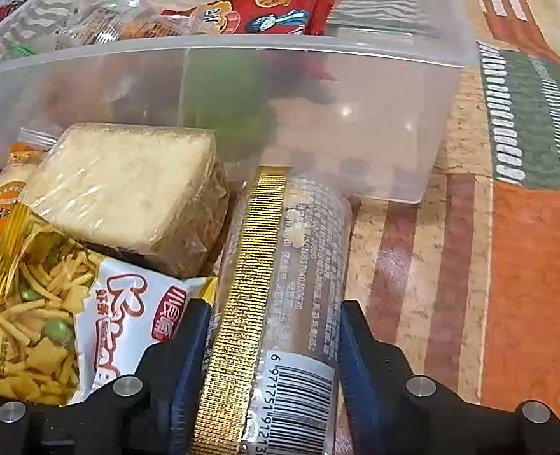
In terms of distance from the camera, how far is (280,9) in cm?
20.0

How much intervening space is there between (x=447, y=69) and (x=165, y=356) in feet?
0.347

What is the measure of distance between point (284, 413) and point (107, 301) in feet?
0.205

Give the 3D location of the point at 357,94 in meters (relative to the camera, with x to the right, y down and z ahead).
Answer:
(0.024, -0.040, 0.114)

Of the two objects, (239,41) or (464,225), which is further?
(464,225)

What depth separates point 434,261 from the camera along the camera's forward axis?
0.455ft

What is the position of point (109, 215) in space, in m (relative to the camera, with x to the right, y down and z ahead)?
(-0.056, -0.004, 0.121)

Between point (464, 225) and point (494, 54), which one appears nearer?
point (464, 225)

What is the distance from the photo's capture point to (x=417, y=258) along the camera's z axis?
0.459 ft

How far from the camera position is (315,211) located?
0.122 metres

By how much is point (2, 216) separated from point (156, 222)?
3.41 inches

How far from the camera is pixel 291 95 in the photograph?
0.120 m

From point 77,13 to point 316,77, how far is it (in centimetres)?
20.8

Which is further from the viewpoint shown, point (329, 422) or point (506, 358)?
point (506, 358)

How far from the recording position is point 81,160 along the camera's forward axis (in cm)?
14.0

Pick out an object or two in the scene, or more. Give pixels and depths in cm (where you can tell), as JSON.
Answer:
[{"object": "red packet", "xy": [256, 13], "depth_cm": 20.4}, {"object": "barcode", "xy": [296, 415], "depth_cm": 8.6}, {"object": "yellow mix bag", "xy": [59, 324], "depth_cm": 10.6}, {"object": "cake block", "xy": [135, 197], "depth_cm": 12.5}, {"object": "clear plastic bin", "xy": [377, 133]}]

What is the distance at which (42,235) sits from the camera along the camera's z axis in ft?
0.381

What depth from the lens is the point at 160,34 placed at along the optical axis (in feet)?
0.572
